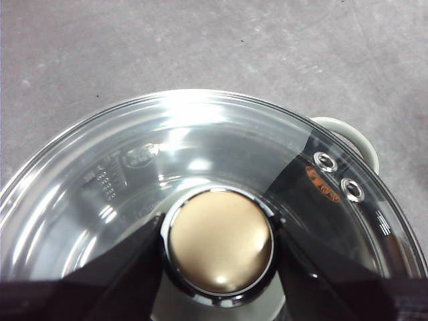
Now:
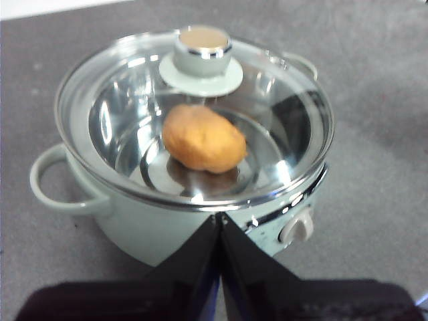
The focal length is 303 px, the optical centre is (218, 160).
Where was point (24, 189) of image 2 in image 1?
out of view
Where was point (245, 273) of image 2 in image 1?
on the gripper
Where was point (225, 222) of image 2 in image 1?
on the gripper
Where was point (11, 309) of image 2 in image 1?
out of view
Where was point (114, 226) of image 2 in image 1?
out of view
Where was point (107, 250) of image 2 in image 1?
out of view
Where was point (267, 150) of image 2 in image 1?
hidden
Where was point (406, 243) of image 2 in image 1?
out of view
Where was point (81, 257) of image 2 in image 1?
out of view
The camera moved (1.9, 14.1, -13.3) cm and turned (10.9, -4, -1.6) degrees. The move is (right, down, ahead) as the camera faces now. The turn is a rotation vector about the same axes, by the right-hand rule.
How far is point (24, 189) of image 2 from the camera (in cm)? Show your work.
Same point in image 1: out of view, so can't triangulate
Depth by eye ≈ 36.9 cm
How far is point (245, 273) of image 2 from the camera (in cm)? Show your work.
Same point in image 1: it moves with the camera, so can't triangulate
Depth by eye ≈ 8.1 cm
